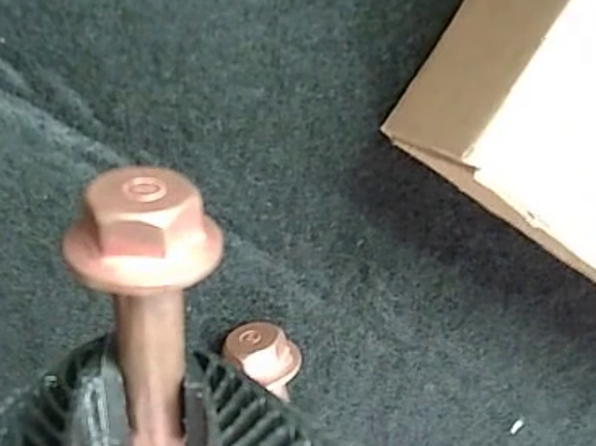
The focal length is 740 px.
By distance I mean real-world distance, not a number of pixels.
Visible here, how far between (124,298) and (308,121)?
70mm

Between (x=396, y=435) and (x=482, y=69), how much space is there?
0.095 metres

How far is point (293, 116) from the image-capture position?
161 mm

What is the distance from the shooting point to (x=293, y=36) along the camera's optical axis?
0.512ft

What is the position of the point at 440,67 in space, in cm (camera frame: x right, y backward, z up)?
(2.9, -15.7, 3.1)

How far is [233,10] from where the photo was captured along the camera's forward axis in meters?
0.151

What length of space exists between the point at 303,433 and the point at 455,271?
86mm

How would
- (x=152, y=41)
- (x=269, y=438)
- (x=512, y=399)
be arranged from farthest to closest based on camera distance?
(x=512, y=399)
(x=152, y=41)
(x=269, y=438)

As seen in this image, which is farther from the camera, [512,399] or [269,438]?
[512,399]

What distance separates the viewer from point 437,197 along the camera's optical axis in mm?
172

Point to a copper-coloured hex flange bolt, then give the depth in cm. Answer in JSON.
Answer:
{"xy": [144, 231], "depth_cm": 9.7}

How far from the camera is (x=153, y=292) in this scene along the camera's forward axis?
10.1cm

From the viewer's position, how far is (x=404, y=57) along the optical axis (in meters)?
0.164

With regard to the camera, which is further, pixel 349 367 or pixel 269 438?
pixel 349 367

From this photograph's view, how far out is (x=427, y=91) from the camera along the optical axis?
15.6cm

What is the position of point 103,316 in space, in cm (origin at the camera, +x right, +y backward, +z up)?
(-4.4, -16.3, -2.1)

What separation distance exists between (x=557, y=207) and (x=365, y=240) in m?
0.040

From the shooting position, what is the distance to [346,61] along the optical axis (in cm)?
16.0
